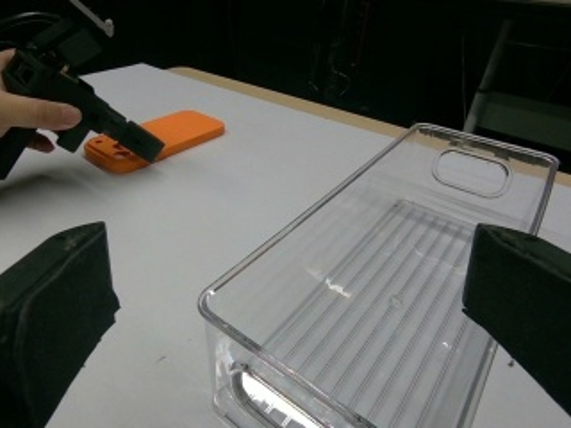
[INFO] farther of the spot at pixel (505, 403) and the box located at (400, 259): the box located at (400, 259)
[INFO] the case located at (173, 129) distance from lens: 43.6 cm
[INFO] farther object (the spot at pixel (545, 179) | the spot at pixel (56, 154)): the spot at pixel (56, 154)
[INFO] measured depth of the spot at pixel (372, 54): 194.7 cm
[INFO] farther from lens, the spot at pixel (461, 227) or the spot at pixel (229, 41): the spot at pixel (229, 41)
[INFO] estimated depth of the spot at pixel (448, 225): 33.2 cm
